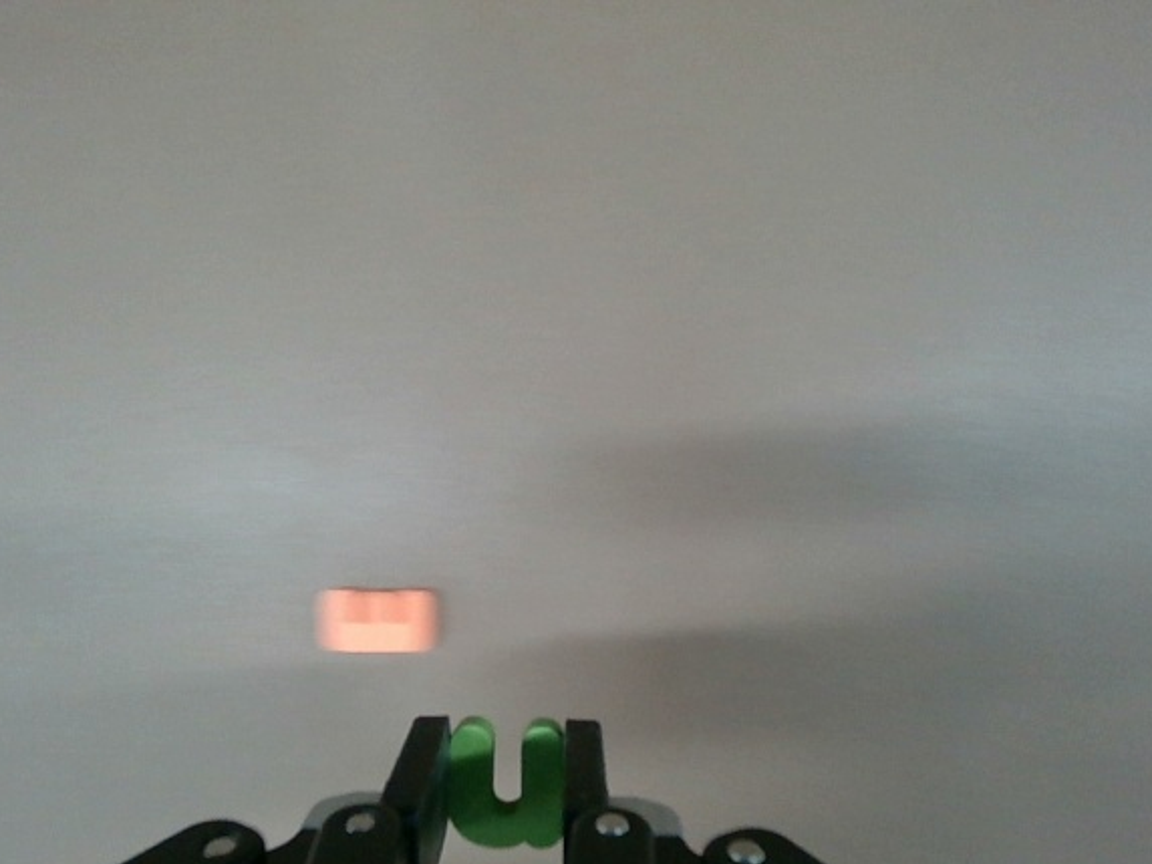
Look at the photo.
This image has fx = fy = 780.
A ruler laid along the blurred orange letter at (381,619) would read about forty-three millimetres.
Side to side, the width of the blurred orange letter at (381,619) is about twenty millimetres.
Comparing the small green U-shaped letter at (504,824) and the blurred orange letter at (381,619), the more distant object is the blurred orange letter.
